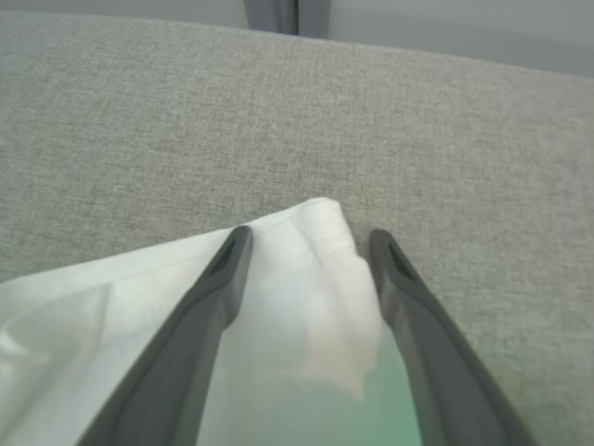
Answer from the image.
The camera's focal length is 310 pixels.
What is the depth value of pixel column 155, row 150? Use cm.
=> 12 centimetres
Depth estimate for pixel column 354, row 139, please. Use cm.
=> 12 centimetres
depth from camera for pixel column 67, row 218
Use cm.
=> 11 centimetres
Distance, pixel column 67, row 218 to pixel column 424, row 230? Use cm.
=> 13 centimetres
